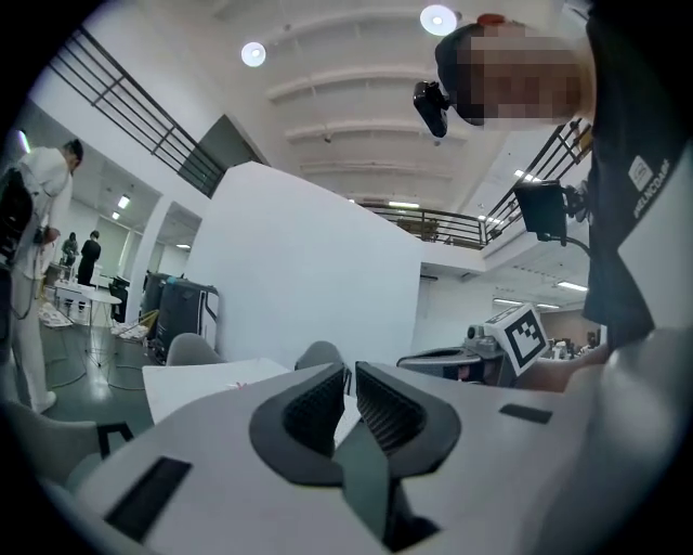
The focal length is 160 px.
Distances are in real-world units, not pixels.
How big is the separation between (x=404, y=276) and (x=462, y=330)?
323.3cm

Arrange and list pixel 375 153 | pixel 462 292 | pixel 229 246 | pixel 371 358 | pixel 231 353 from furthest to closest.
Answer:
pixel 375 153 → pixel 462 292 → pixel 229 246 → pixel 231 353 → pixel 371 358

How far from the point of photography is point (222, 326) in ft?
6.081

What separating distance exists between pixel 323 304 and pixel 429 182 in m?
5.346

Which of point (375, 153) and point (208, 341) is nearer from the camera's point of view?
point (208, 341)

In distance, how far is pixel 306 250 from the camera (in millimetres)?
1872

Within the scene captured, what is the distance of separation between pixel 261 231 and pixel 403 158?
15.234 feet

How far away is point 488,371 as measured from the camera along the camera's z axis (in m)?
0.148

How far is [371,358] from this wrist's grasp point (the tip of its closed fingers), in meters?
1.603

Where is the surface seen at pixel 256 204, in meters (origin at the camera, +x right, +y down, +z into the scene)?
(-1.440, -1.175, 2.215)

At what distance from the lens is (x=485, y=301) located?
11.612 ft

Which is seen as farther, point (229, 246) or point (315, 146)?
point (315, 146)

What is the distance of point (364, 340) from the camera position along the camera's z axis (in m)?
1.567

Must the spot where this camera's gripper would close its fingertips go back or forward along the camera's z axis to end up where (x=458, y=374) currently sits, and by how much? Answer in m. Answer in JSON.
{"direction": "forward", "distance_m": 0.049}

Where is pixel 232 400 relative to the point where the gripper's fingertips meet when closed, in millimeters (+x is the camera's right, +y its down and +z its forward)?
(-64, 5, -52)

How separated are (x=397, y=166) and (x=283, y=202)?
4.079m

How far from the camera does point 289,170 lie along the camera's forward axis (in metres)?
4.649

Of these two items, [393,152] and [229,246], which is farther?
[393,152]

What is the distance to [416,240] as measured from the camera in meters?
1.698

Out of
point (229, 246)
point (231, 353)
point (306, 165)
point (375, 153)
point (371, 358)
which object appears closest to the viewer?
point (371, 358)

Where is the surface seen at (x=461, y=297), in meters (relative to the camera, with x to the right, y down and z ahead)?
(2.897, 0.460, 3.680)

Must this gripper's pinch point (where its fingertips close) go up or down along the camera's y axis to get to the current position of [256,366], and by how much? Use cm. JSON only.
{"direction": "down", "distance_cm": 42.3}

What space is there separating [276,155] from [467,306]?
267.10 inches

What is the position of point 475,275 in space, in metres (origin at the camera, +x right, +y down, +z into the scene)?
(2.991, -0.088, 3.270)

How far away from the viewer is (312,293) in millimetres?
1750

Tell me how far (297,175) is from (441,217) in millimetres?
4858

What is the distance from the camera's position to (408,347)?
149.6 centimetres
